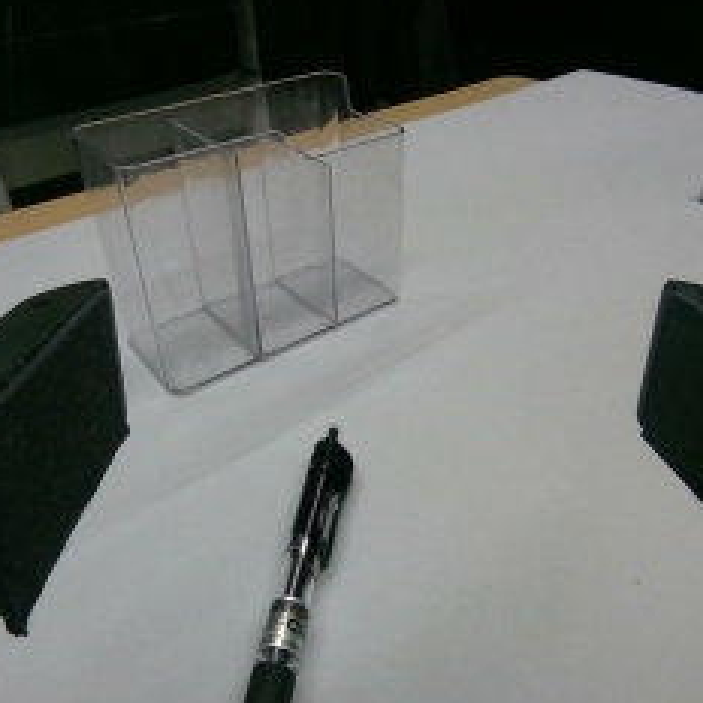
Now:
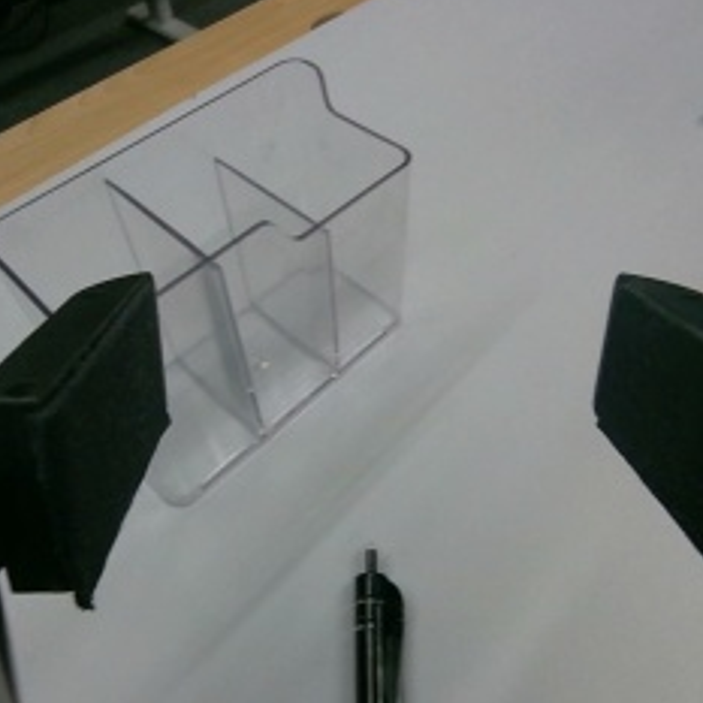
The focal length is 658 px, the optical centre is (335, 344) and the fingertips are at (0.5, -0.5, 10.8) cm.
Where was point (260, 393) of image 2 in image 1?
[264, 330]
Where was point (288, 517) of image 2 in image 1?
[268, 412]
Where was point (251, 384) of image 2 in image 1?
[258, 321]
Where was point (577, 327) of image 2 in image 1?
[558, 316]
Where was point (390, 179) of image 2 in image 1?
[387, 141]
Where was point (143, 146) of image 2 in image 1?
[202, 106]
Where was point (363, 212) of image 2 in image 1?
[360, 159]
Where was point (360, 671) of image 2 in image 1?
[302, 507]
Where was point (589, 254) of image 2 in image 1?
[577, 273]
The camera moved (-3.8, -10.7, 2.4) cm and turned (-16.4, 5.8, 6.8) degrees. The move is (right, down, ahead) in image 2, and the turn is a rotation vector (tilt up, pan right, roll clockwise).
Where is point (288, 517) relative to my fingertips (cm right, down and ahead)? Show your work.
In image 1: (268, 412)
Lens distortion: small
Corrected for the turn = (268, 412) rotated by (16.4, -5.8, -6.8) degrees = (196, 234)
Disparity in y = 234 - 517 = -283 px
Pixels from centre = 234 - 344 = -110 px
Depth = (focal length * move down - pixels from centre * move ahead) / disparity = (658 * (-10.7) - (-110) * 2.4) / (-283) = (-7040.6 - (-264)) / (-283) = -6776.6 / (-283) = 23.9 cm
Right of the camera = (x - centre x) * depth / focal length = (288 - 335) * 23.9 / 658 = -1.7 cm
Down from the camera = (y - centre y) * depth / focal length = (517 - 344) * 23.9 / 658 = 6.3 cm
Offset = (right, down, depth) - fingertips = (-1.7, 6.3, 23.9) - (0.5, -0.5, 10.8) = (-2.2, 6.8, 13.1) cm
Between the fingers? no
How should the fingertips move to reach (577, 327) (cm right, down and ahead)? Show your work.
In image 1: (558, 316)
Lens distortion: small
Corrected for the turn = (558, 316) rotated by (16.4, -5.8, -6.8) degrees = (480, 100)
Disparity in y = 100 - 327 = -227 px
Pixels from centre = 100 - 344 = -244 px
Depth = (focal length * move down - pixels from centre * move ahead) / disparity = (658 * (-10.7) - (-244) * 2.4) / (-227) = (-7040.6 - (-585.6)) / (-227) = -6455 / (-227) = 28.4 cm
Right of the camera = (x - centre x) * depth / focal length = (577 - 335) * 28.4 / 658 = 10.4 cm
Down from the camera = (y - centre y) * depth / focal length = (327 - 344) * 28.4 / 658 = -0.7 cm
Offset = (right, down, depth) - fingertips = (10.4, -0.7, 28.4) - (0.5, -0.5, 10.8) = (9.9, -0.2, 17.6) cm
Between the fingers? no
